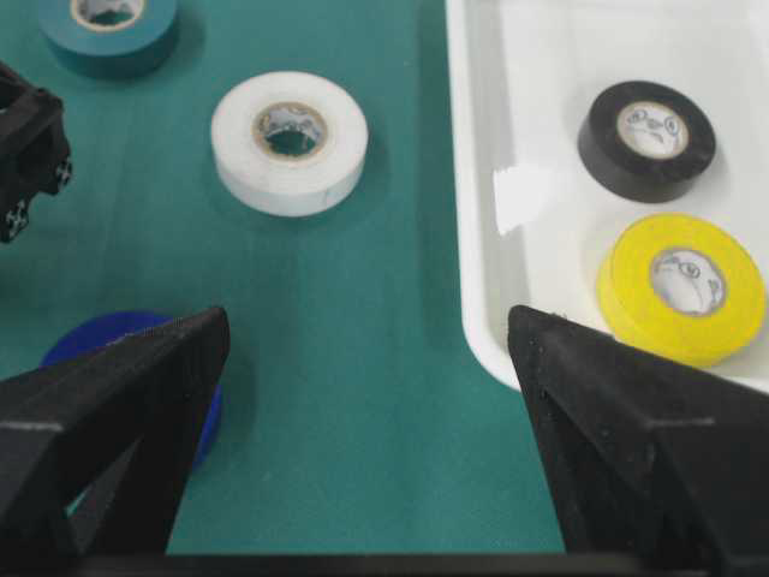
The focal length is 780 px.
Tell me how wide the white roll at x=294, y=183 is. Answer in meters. Best guess: 0.074m.
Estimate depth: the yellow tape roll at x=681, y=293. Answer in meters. I'd say 0.366m.
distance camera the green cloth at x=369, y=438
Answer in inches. Around 12.9in.
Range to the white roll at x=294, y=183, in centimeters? It's 36.5cm away.
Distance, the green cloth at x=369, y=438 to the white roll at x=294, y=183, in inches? ~4.9in
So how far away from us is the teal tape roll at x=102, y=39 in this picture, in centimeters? 39.4cm from the camera.
